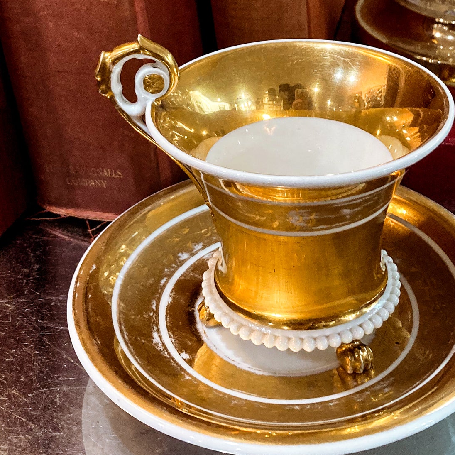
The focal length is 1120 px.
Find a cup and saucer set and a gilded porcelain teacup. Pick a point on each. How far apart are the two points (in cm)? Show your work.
Cup and saucer set: pixel (287, 257), depth ~ 33.7 cm
Gilded porcelain teacup: pixel (264, 147), depth ~ 36.6 cm
Gap in the image plane ~ 3.2 cm
Depth gap = 36.6 - 33.7 = 2.9 cm
Straight-line distance = sqrt(gap in the image plane**2 + depth gap**2) = sqrt(3.2**2 + 2.9**2) = 4.3 cm
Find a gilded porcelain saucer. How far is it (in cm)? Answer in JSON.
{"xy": [279, 384], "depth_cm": 34.0}
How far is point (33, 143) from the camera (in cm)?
44.0
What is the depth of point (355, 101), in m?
0.367
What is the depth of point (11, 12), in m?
0.414
